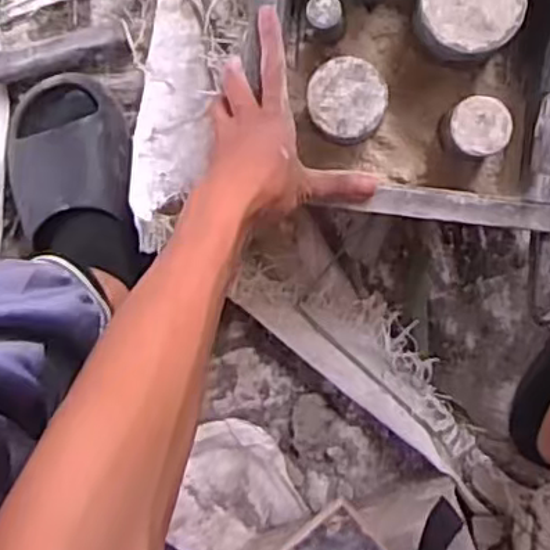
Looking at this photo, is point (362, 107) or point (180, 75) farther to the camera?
point (180, 75)

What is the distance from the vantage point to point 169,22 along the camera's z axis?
0.662m

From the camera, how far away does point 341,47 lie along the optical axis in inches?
24.34

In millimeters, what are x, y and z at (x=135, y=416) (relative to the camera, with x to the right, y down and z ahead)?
(-58, 58, 338)

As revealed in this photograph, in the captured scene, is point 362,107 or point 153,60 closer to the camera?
point 362,107

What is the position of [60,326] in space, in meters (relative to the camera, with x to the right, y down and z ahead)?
(-0.125, 0.029, 0.471)

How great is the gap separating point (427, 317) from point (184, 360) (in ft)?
1.218

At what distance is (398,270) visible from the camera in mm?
705

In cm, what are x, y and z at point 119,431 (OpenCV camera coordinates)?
(-6.2, 6.2, 32.9)

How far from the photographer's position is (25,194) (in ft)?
2.274

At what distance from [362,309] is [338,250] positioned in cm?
5.7

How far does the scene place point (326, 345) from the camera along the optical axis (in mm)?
699

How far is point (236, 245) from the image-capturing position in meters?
0.452

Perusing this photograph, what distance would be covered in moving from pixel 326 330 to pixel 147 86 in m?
0.261

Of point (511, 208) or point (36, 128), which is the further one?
point (36, 128)

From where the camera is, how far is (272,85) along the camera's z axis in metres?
0.541

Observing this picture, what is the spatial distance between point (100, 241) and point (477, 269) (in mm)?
328

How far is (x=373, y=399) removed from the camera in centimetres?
69.7

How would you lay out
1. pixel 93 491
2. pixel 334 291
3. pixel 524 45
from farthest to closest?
pixel 334 291 > pixel 524 45 > pixel 93 491

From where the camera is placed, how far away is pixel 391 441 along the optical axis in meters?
0.725

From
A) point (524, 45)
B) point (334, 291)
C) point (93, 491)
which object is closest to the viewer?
point (93, 491)

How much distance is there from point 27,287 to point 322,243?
28.4 centimetres

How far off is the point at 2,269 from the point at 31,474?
0.681 feet
